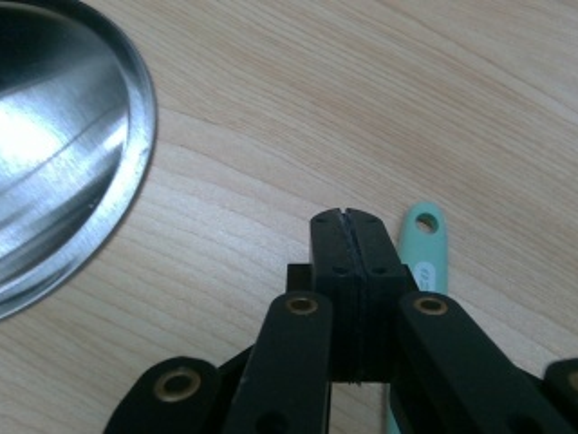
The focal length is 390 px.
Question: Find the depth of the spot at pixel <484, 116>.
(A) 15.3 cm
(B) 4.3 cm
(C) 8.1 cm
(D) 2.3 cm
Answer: A

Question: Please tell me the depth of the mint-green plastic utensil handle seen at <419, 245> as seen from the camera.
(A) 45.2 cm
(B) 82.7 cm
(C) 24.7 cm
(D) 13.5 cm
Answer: D

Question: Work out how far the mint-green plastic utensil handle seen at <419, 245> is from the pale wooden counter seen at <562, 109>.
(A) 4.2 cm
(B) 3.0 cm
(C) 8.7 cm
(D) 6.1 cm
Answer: C

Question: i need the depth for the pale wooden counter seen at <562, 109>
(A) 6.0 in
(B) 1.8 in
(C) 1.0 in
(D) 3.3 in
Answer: A

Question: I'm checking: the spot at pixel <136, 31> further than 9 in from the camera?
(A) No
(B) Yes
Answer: A

